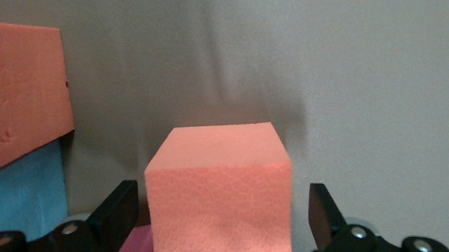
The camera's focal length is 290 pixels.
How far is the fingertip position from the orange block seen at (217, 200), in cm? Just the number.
5.8

